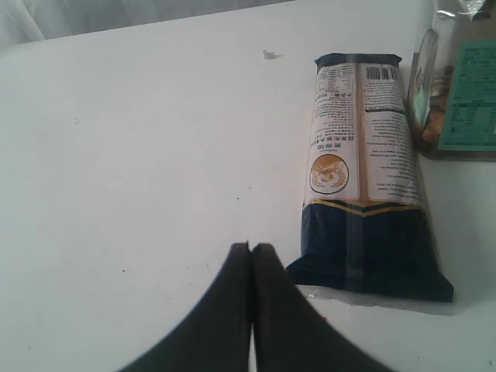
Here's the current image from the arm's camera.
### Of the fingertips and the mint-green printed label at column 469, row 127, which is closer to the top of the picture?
the mint-green printed label at column 469, row 127

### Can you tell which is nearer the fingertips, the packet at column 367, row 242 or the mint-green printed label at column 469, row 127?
the packet

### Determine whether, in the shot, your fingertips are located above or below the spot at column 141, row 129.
below

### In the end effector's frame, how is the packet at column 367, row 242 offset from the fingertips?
right: 74 mm; down: 55 mm; forward: 108 mm

